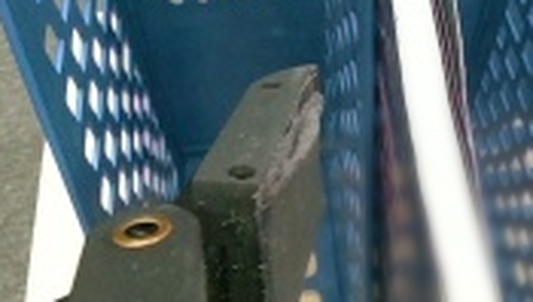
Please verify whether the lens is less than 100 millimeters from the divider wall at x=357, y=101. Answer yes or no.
no
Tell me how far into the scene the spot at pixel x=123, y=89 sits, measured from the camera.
266 millimeters
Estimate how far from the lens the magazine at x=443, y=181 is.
98 millimeters
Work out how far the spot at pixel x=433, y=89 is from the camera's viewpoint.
106 millimeters
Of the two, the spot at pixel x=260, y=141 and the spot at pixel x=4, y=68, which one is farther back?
the spot at pixel x=4, y=68
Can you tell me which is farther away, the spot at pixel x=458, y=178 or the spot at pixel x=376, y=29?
the spot at pixel x=376, y=29
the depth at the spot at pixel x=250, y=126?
89 millimeters
